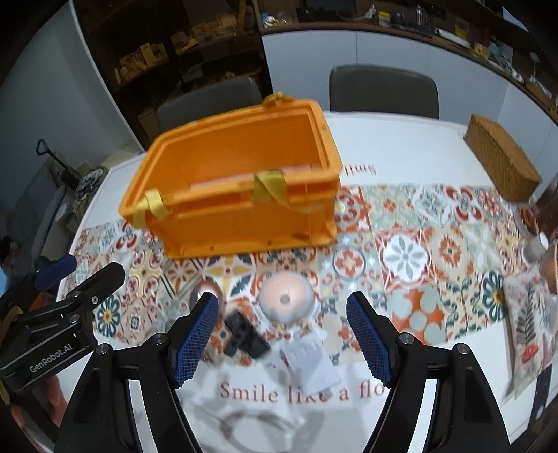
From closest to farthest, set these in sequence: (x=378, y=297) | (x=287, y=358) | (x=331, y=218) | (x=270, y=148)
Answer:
(x=287, y=358) < (x=378, y=297) < (x=331, y=218) < (x=270, y=148)

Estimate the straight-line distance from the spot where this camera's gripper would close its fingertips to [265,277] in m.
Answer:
0.185

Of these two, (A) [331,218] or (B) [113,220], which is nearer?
(A) [331,218]

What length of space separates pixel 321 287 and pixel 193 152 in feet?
1.060

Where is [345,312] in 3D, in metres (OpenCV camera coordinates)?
(0.084, 0.096, 0.269)

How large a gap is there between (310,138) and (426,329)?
346 millimetres

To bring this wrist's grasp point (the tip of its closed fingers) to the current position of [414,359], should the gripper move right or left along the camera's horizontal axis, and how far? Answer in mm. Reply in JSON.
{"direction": "right", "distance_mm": 48}

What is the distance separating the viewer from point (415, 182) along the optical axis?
36.0cm

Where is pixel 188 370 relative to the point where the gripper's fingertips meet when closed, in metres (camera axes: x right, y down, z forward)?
(-0.041, 0.018, -0.057)

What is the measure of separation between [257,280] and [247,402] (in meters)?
0.179

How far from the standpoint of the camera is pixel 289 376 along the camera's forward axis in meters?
0.237

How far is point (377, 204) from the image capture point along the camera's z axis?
34.7cm

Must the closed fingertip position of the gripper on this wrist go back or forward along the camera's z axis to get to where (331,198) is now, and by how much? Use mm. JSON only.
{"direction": "forward", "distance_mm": 101}

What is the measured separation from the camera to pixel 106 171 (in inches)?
40.63

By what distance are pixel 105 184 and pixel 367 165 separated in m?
0.837

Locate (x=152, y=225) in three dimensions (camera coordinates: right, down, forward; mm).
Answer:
(-177, -20, 255)

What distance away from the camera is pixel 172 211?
0.232 m

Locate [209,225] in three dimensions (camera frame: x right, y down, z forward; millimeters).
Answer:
(-97, -19, 275)

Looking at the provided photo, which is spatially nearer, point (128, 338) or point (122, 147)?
point (128, 338)

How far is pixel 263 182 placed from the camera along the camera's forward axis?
19.5cm

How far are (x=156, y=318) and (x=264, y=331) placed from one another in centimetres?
19.0

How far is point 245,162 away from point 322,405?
1.358ft

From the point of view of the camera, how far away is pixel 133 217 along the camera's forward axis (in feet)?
0.743

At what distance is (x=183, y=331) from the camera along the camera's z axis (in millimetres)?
81

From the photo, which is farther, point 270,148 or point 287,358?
point 270,148

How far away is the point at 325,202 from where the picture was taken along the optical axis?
236mm

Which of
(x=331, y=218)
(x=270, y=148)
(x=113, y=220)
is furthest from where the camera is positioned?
(x=113, y=220)
